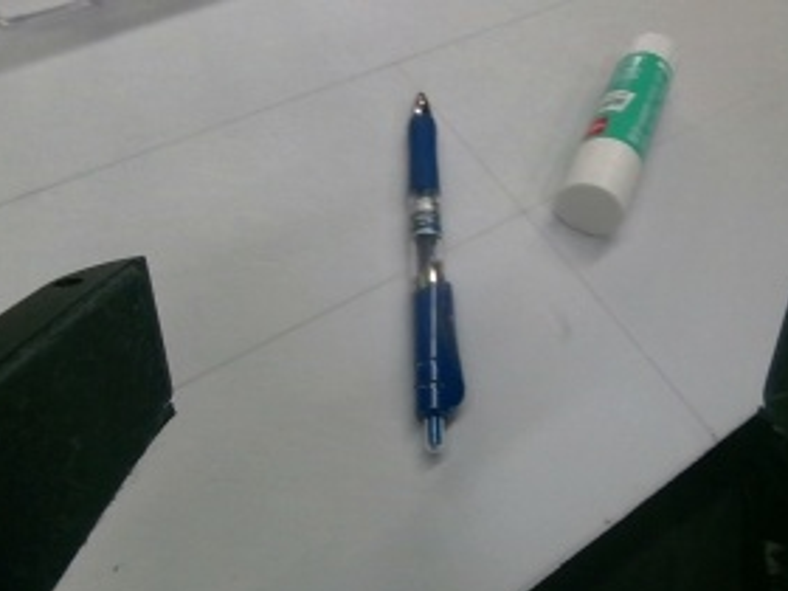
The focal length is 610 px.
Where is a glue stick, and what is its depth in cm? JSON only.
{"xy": [606, 170], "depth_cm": 21.9}
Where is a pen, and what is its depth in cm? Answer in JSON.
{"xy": [434, 356], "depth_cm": 19.5}
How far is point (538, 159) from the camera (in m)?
0.250
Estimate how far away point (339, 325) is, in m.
0.205
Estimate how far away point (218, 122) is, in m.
0.238
